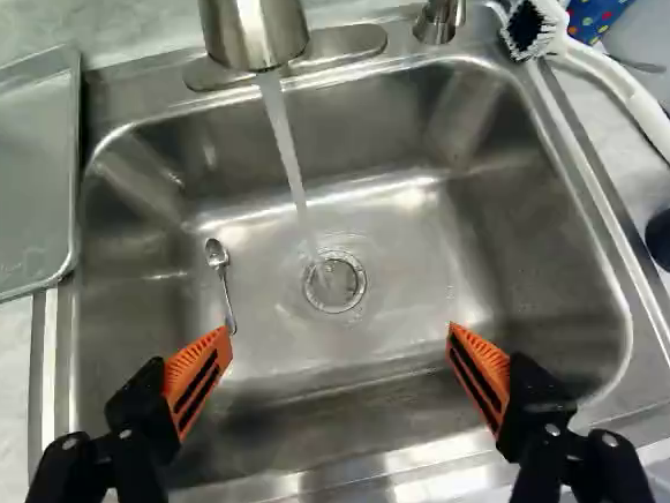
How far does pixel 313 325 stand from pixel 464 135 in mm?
388

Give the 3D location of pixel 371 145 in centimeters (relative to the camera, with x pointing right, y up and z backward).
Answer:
(5.9, 16.9, -45.3)

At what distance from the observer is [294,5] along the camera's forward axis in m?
0.135

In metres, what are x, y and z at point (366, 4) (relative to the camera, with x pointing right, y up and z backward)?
(0.043, 0.339, -0.391)

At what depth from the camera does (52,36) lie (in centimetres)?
34.3

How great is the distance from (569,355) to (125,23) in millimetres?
676

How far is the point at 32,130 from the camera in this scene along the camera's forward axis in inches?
13.89

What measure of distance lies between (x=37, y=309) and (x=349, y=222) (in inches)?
16.91

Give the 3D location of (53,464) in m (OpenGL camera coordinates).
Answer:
(-0.097, -0.073, -0.087)

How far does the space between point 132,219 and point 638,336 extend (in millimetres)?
582

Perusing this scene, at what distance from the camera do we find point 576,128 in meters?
0.317

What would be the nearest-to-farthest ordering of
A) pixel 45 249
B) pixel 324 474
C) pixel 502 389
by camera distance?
pixel 502 389, pixel 324 474, pixel 45 249

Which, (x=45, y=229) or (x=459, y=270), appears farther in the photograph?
(x=459, y=270)

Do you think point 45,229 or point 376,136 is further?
point 376,136

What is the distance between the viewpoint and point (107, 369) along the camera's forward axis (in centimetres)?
28.7

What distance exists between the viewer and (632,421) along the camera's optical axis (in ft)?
0.749

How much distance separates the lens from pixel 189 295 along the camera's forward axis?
453 mm

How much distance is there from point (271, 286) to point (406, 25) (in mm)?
434

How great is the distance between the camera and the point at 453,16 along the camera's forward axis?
0.286 meters

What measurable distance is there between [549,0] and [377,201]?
321mm

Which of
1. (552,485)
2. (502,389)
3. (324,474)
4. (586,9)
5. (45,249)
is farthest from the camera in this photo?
(586,9)

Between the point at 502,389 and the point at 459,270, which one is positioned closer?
the point at 502,389

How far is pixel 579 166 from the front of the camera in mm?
303
